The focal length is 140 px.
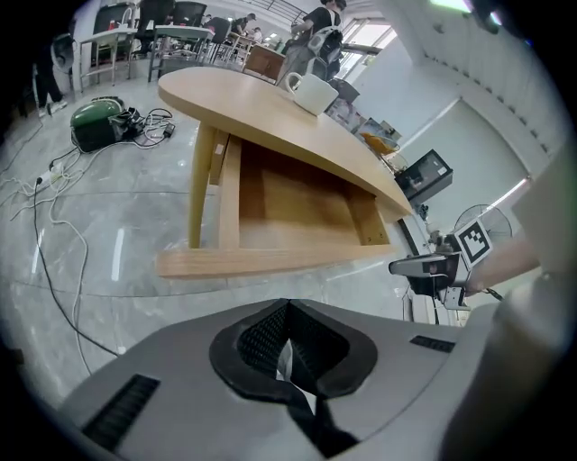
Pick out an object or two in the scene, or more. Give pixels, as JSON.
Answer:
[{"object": "white cup", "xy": [310, 93]}]

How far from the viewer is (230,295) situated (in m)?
0.44

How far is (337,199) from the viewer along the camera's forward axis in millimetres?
350

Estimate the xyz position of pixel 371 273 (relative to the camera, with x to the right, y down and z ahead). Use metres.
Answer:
(0.649, 0.354, 0.934)

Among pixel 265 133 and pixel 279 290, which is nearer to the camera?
pixel 265 133

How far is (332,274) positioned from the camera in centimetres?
72.9

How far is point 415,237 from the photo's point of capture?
1.85 meters

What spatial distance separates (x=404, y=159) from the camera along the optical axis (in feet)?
6.69

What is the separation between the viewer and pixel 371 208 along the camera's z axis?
322 millimetres

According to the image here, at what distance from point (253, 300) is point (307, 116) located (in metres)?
0.61

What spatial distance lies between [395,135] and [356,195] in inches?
121.23

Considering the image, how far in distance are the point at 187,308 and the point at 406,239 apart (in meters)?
2.88

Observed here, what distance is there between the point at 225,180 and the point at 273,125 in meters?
0.09

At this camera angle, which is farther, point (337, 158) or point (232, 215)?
point (337, 158)

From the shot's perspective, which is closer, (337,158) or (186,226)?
(337,158)

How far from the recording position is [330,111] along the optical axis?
8.096ft

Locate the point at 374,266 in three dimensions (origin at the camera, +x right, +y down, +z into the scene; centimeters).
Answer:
(71.6, 31.8, 100.0)

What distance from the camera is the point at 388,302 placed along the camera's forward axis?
884mm
